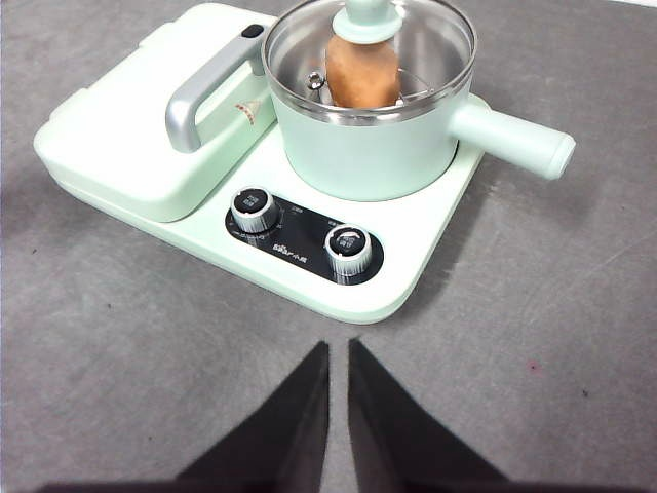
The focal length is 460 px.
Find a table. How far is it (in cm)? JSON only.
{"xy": [554, 361], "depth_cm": 34.6}
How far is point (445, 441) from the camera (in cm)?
7.6
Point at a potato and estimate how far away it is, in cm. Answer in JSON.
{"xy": [361, 73], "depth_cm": 33.7}
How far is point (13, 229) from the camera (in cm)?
46.3
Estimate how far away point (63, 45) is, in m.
0.655
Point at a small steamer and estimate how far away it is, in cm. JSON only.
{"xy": [371, 145], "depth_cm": 32.4}
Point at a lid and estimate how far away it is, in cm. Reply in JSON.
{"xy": [371, 47], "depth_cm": 33.2}
